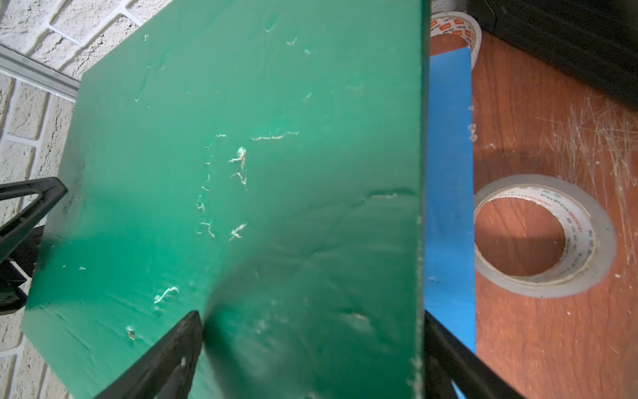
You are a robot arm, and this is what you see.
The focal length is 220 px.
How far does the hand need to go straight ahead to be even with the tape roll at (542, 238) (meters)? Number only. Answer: 0.116
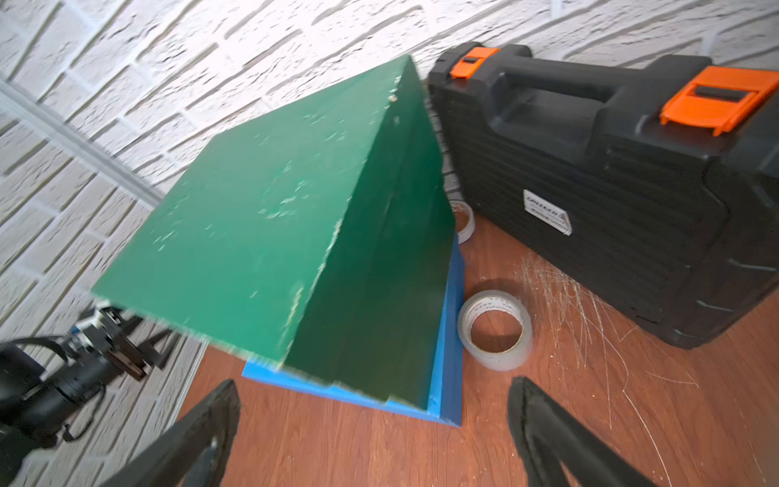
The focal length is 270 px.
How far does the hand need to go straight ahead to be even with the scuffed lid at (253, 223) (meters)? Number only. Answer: 0.127
